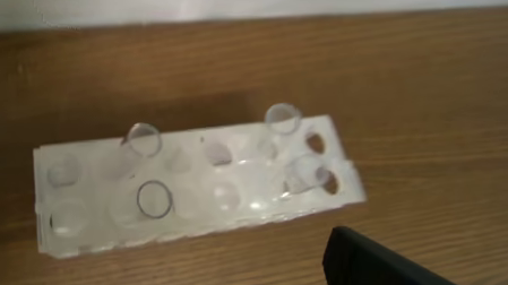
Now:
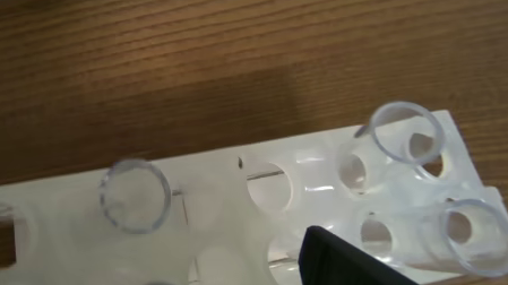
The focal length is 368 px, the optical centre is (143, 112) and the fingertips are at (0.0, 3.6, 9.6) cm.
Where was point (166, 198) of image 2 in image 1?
[159, 144]
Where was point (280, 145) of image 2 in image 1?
[226, 130]
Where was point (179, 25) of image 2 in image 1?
[170, 56]
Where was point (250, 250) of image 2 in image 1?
[204, 188]
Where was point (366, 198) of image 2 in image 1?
[274, 163]
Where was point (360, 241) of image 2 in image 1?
[269, 187]
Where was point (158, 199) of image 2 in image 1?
[155, 143]
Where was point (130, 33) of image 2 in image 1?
[135, 60]
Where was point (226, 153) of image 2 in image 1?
[194, 133]
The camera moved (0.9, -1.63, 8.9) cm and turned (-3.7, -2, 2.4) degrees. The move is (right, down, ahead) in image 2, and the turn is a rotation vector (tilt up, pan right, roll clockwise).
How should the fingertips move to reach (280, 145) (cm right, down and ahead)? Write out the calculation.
Match in image 1: (226, 130)
Lens distortion: small
Corrected for the turn = (226, 130) rotated by (3.7, 2, -2.4) degrees = (240, 102)
Shift in y = 102 - 145 = -43 px
Pixels from centre = 102 - 112 = -10 px
Depth = (focal length × move down - pixels from centre × move ahead) / shift = (368 × (-1.63) - (-10) × 8.9) / (-43) = (-599.84 - (-89)) / (-43) = -510.84 / (-43) = 11.9 cm
Right of the camera = (x - centre x) × depth / focal length = (280 - 143) × 11.9 / 368 = 4.4 cm
Down from the camera = (y - centre y) × depth / focal length = (145 - 112) × 11.9 / 368 = 1.1 cm
Offset = (right, down, depth) - fingertips = (4.4, 1.1, 11.9) - (0.0, 3.6, 9.6) = (4.4, -2.5, 2.3) cm
Would the fingertips close on that exact spot? no
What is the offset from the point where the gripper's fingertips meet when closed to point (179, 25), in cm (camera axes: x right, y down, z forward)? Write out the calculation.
Match in image 1: (170, 56)
Lens distortion: small
Corrected for the turn = (170, 56) rotated by (3.7, 2, -2.4) degrees = (180, 30)
Shift in y = 30 - 25 = 5 px, too small to triangulate
Estimated depth ≈ 24.6 cm
Right of the camera = (x - centre x) × depth / focal length = (179 - 143) × 24.6 / 368 = 2.4 cm
Down from the camera = (y - centre y) × depth / focal length = (25 - 112) × 24.6 / 368 = -5.8 cm
Offset = (right, down, depth) - fingertips = (2.4, -5.8, 24.6) - (0.0, 3.6, 9.6) = (2.4, -9.4, 15.0) cm
Would the fingertips close on that exact spot? no
